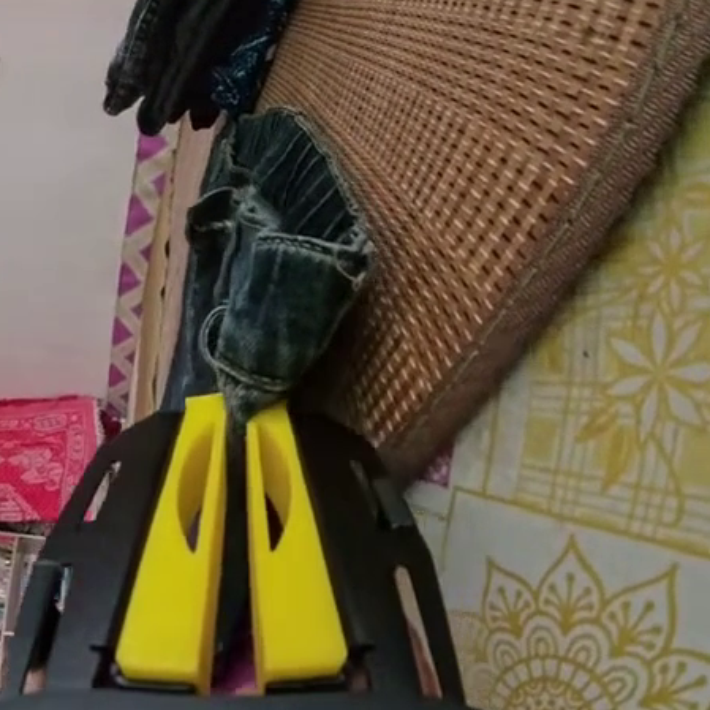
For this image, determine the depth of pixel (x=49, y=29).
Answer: It's 1.90 m away.
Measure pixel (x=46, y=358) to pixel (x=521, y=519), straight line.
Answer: Somewhere around 4.26 m.
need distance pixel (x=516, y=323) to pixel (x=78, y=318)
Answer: Just about 3.81 m.
